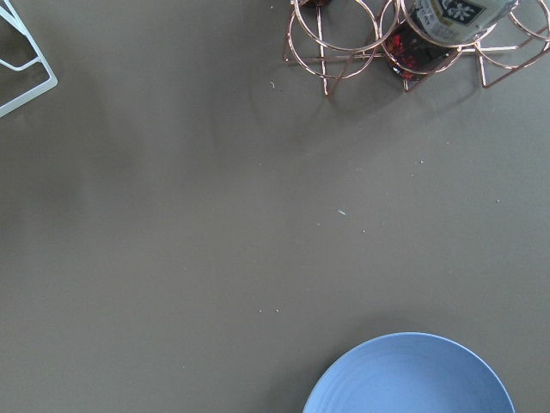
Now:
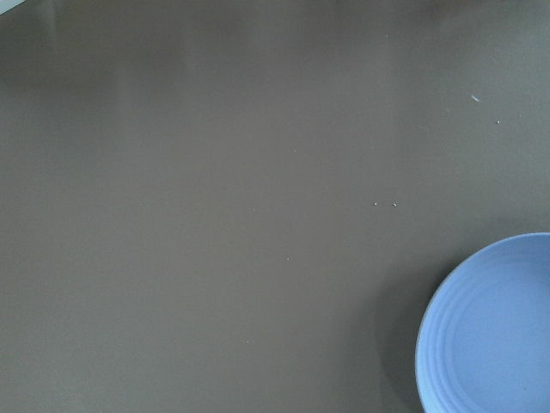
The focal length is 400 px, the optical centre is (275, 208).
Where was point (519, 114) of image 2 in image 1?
[382, 223]
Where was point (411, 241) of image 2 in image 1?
[294, 342]
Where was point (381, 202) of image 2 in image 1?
[265, 309]
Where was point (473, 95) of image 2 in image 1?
[339, 210]
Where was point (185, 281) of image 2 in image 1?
[91, 394]
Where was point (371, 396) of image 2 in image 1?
out of view
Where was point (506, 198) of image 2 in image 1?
[376, 297]
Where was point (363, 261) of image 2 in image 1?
[252, 363]
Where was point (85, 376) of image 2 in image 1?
out of view
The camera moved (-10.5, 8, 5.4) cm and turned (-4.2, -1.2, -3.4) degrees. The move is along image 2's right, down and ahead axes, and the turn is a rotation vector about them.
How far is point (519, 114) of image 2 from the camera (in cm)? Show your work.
Match in image 1: (382, 223)
Lens distortion: small
Corrected for the turn = (382, 223) rotated by (4.2, 1.2, 3.4) degrees = (391, 200)
Disparity in x = 391 - 519 = -128 px
Pixels from centre = 391 - 275 = 116 px
Depth = (focal length · move right - pixels from centre · move ahead) / disparity = (400 · (-10.5) - 116 · 5.4) / (-128) = (-4200 - 626.4) / (-128) = -4826.4 / (-128) = 37.7 cm
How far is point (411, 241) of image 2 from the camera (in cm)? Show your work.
Match in image 1: (294, 342)
Lens distortion: small
Corrected for the turn = (294, 342) rotated by (4.2, 1.2, 3.4) degrees = (295, 311)
Disparity in x = 295 - 411 = -116 px
Pixels from centre = 295 - 275 = 20 px
Depth = (focal length · move right - pixels from centre · move ahead) / disparity = (400 · (-10.5) - 20 · 5.4) / (-116) = (-4200 - 108) / (-116) = -4308 / (-116) = 37.1 cm
